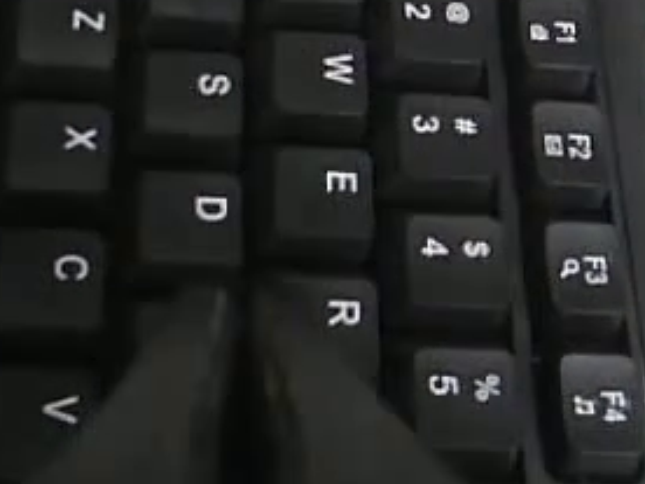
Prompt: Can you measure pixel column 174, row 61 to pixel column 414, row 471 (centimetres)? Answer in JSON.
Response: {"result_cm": 9.9}

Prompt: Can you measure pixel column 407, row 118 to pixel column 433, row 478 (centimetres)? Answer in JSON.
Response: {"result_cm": 9.7}

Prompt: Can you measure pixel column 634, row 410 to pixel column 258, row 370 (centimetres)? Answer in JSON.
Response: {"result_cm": 8.5}

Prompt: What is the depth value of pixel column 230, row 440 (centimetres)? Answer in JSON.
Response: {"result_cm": 9.8}

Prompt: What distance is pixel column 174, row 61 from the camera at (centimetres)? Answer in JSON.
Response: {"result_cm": 16.8}

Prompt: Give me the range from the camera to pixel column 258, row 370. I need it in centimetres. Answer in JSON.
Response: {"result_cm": 9.9}

